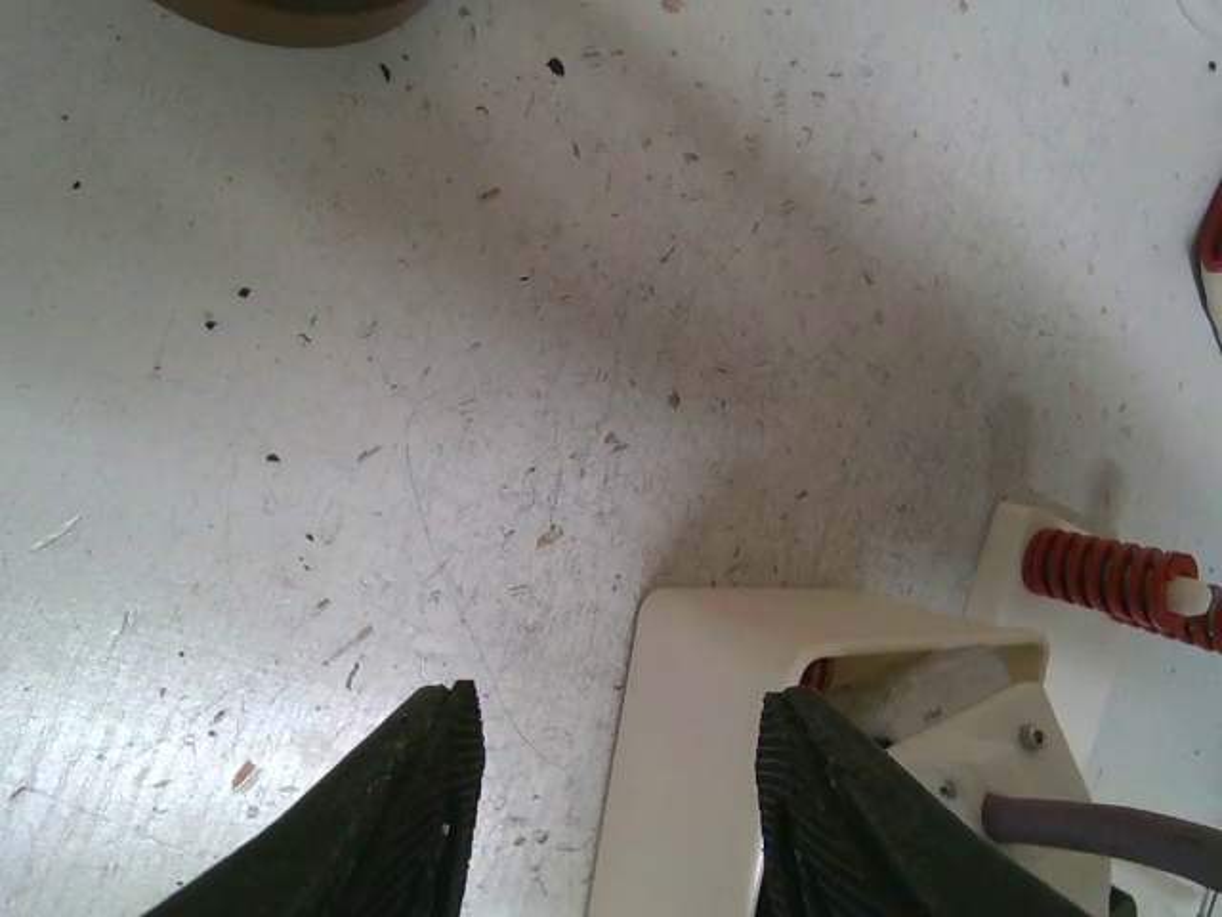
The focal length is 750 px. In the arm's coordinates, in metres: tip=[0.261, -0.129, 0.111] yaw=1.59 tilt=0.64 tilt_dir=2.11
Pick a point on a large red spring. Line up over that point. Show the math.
Large red spring: at (1114, 577)
Going straight down, the gripper lands at: (395, 552)
Gap right in the picture ~ 0.255 m
Gap up in the picture ~ -0.038 m
Picture right, in the arm's axes = (cos(yaw), sin(yaw)) = (cos(1.59), sin(1.59)) = (-0.019, 1.000)
Picture up, in the arm's axes = (-sin(yaw), cos(yaw)) = (-1.000, -0.019)
Move = gap right * picture right + gap up * picture up = 0.255 * (-0.019, 1.000) + (-0.038) * (-1.000, -0.019) = (0.033, 0.256) m
Target = tip + move = (0.261, -0.129) + (0.033, 0.256) = (0.294, 0.127) m
Distance to move = sqrt(0.033**2 + 0.256**2) = 0.258 m
Lined up already (within 0.02 m)? 0.258 >= 0.02, so no
